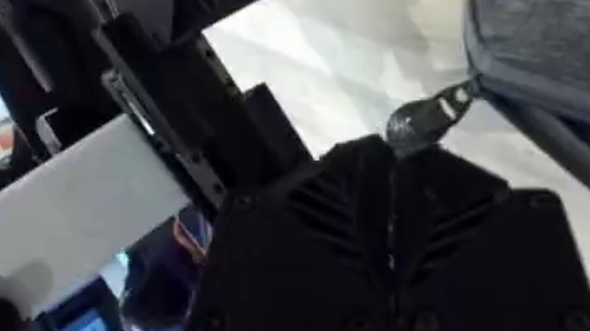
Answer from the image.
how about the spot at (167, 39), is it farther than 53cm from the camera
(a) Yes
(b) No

(b) No

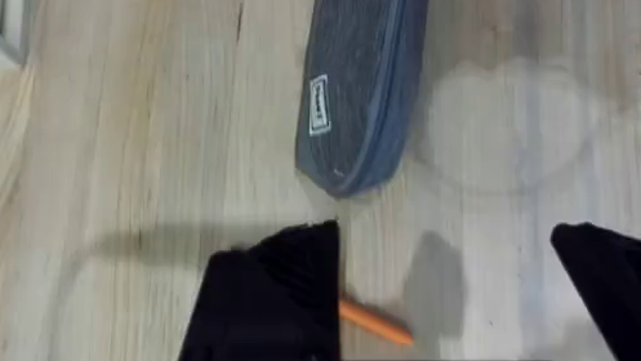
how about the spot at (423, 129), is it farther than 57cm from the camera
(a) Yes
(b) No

(b) No

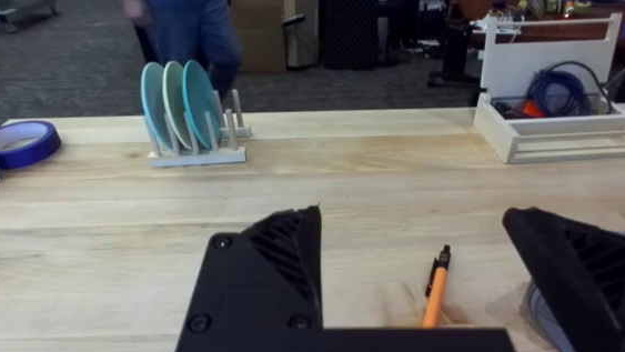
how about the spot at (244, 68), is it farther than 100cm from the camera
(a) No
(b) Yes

(b) Yes

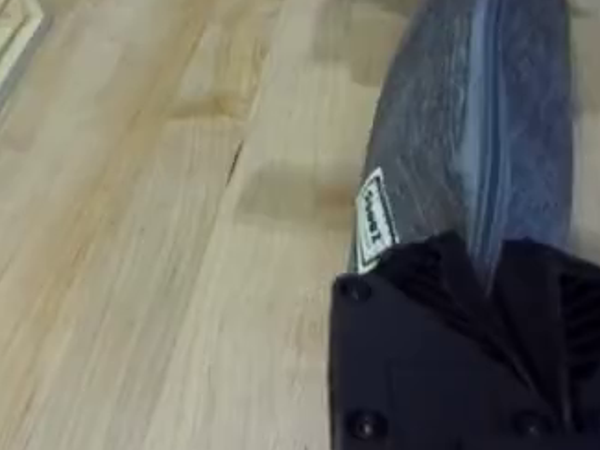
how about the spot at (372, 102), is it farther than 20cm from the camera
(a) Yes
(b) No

(a) Yes

